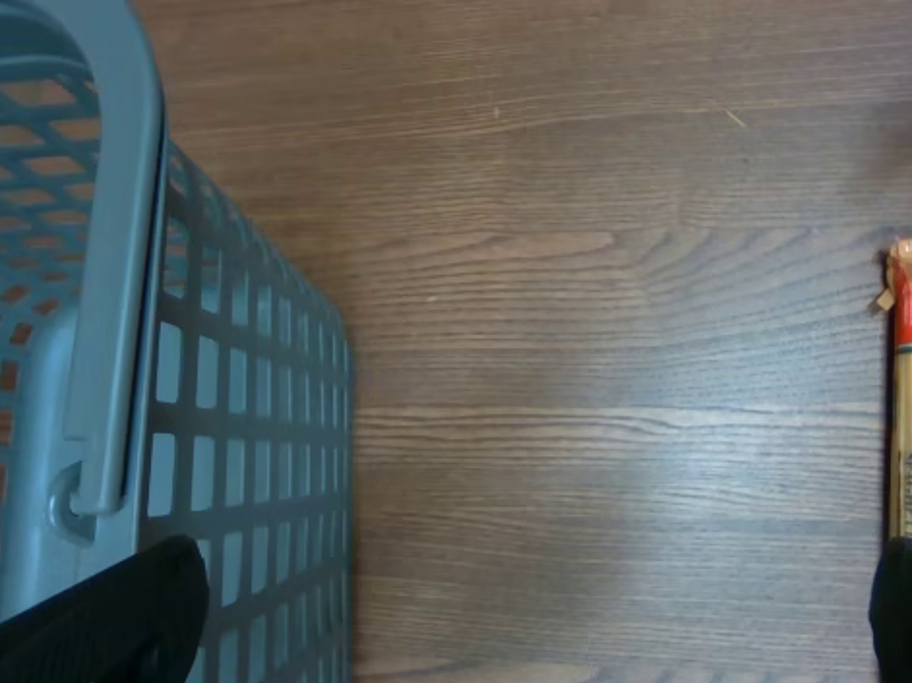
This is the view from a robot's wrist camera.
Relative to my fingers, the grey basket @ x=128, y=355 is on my left.
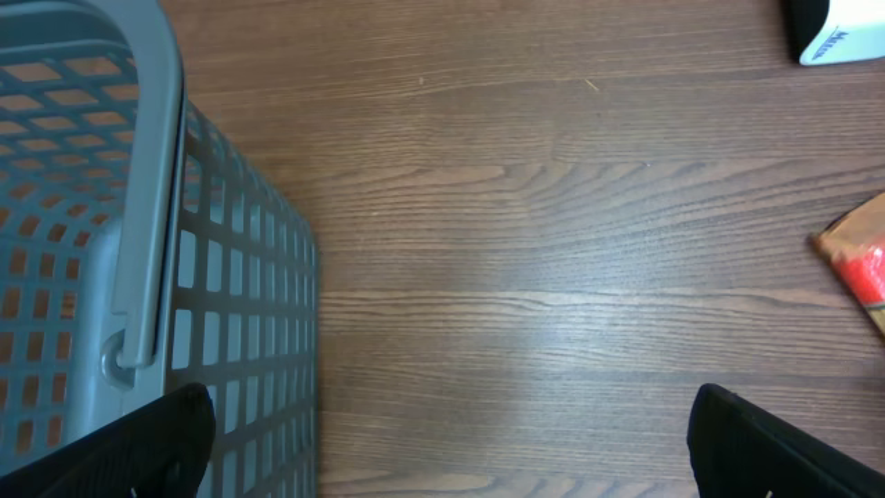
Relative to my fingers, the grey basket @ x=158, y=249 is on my left.
